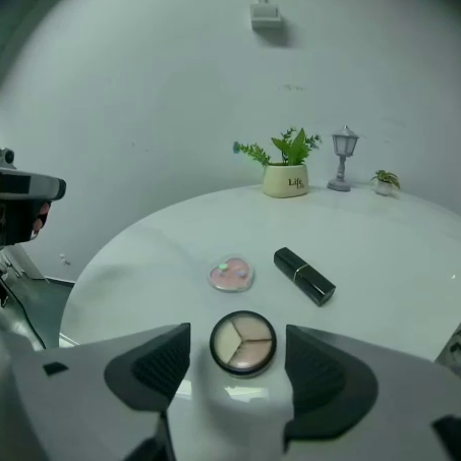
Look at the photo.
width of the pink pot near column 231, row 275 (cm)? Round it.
5 cm.
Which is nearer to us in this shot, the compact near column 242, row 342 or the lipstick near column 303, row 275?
The compact.
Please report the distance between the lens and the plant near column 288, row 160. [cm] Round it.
35 cm.
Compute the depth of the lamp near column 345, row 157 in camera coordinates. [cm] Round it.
36 cm.
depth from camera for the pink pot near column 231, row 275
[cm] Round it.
18 cm.
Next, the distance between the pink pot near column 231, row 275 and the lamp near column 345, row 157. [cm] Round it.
48 cm.
